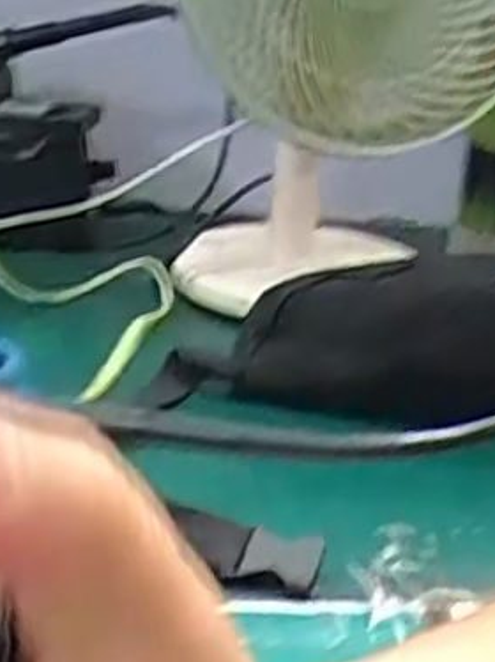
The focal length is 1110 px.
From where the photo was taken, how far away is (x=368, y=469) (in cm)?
62.4

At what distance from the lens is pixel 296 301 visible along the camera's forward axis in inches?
25.14

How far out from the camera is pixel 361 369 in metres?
0.636

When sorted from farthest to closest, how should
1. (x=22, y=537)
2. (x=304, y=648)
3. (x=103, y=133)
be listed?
(x=103, y=133)
(x=304, y=648)
(x=22, y=537)

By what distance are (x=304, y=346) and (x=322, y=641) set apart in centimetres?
23.9

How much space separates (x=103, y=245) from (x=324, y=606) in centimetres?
50.5

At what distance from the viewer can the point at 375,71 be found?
691mm

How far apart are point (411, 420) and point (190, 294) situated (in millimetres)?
202

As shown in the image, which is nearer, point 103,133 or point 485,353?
point 485,353

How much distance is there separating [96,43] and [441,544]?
0.501 meters

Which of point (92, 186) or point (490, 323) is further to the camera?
point (92, 186)

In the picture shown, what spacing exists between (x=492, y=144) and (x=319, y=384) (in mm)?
291

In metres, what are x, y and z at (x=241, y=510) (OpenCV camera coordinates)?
(-0.004, 0.100, 0.618)

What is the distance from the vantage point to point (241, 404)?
63.2 centimetres

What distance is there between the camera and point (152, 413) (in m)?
0.618

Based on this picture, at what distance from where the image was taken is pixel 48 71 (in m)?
0.845

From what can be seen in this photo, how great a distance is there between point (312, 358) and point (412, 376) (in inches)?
2.35

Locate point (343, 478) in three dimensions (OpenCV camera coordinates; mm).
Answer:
(54, 83, 623)

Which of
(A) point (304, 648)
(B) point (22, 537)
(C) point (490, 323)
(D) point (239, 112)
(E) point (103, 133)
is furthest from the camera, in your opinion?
(E) point (103, 133)

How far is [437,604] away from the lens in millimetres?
448

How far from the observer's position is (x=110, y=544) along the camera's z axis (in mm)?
126

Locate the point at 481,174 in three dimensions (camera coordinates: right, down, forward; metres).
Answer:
(0.181, -0.120, 0.864)

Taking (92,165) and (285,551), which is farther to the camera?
(92,165)
